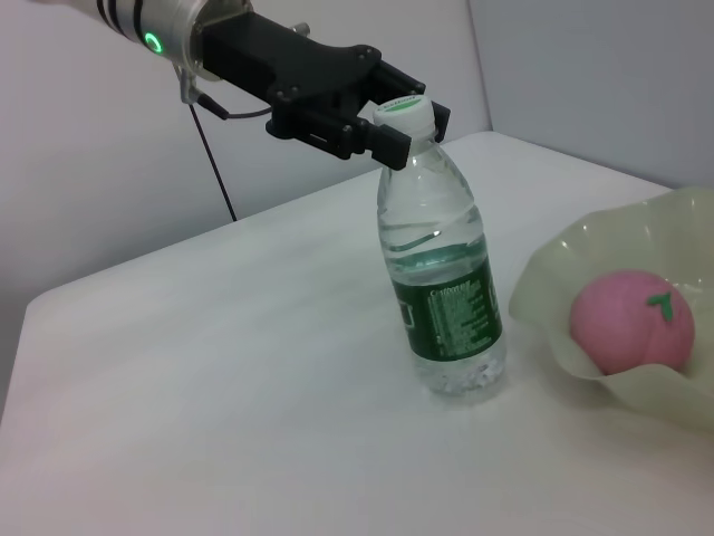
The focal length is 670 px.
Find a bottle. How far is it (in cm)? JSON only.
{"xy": [432, 239], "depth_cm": 37.8}
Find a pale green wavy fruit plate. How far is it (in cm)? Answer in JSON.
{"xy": [661, 235], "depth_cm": 46.1}
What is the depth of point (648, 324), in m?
0.368
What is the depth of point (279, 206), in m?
0.827
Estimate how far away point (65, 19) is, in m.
0.728
